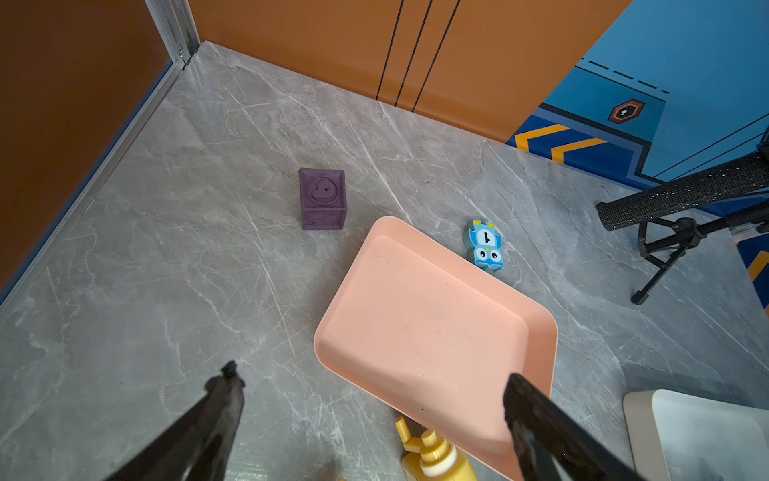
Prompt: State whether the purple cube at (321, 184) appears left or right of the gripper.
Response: Left for the purple cube at (321, 184).

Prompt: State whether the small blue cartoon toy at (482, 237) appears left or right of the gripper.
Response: Right for the small blue cartoon toy at (482, 237).

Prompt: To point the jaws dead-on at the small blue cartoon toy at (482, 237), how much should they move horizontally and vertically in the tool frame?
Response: It's 15.5 cm right and 9.2 cm down.

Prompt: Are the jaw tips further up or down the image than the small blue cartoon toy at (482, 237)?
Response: In the image, the jaw tips appear further down.

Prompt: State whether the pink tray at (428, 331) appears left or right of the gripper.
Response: Right for the pink tray at (428, 331).

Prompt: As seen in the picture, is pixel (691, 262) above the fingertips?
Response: Yes.

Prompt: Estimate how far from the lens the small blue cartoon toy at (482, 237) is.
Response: Approximately 39.5 cm.

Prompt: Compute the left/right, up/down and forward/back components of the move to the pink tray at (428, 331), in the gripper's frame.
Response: You'd move 6.6 cm right, 16.8 cm down and 19.2 cm forward.

